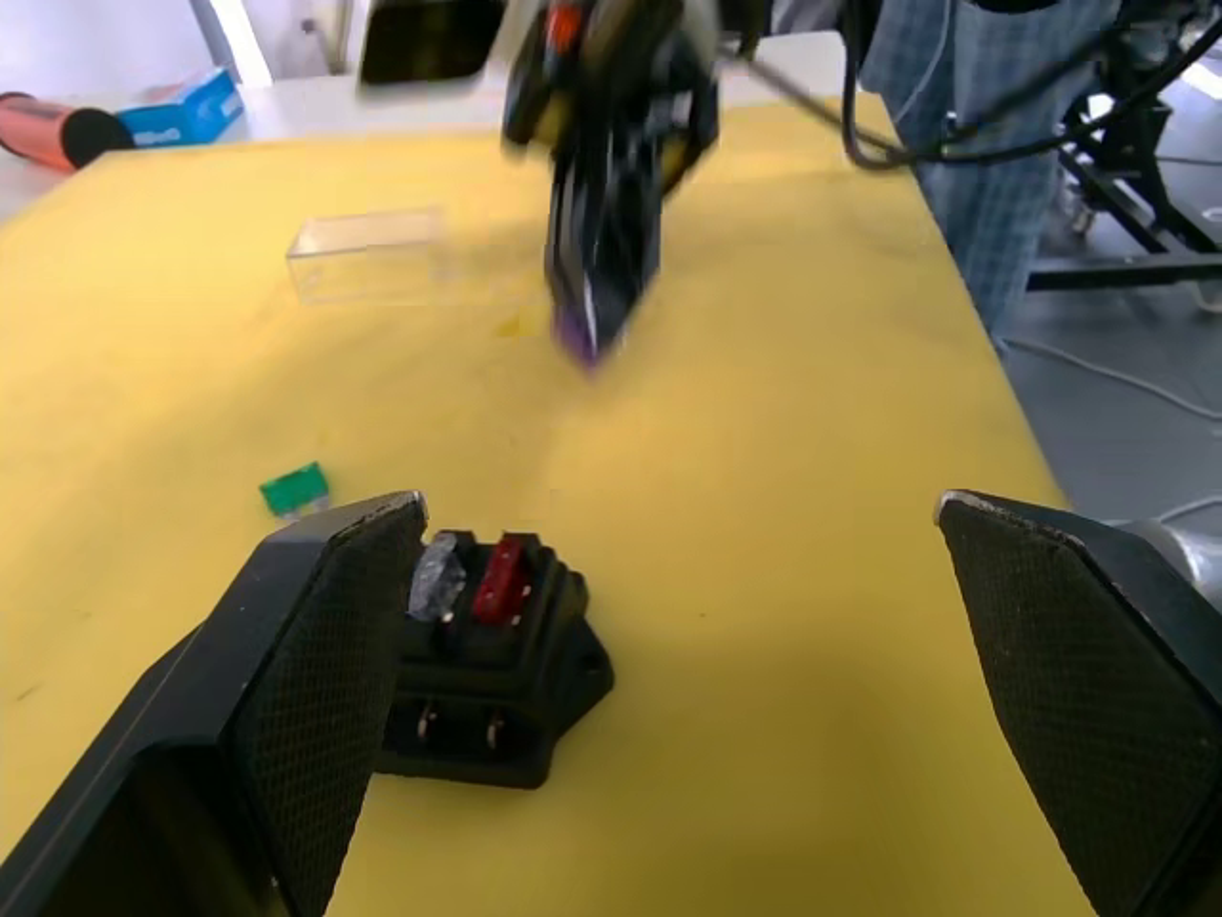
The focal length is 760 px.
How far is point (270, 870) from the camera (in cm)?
6.2
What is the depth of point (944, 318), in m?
0.268
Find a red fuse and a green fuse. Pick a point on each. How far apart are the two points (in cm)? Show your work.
Red fuse: pixel (503, 593), depth: about 14.9 cm
Green fuse: pixel (294, 495), depth: about 22.4 cm
Offset in the image plane: about 7.3 cm
Depth offset = 22.4 - 14.9 = 7.5 cm
Distance = sqrt(offset in the image plane^2 + depth offset^2) = sqrt(7.3^2 + 7.5^2) = 10.5 cm
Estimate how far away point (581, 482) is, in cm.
22.0
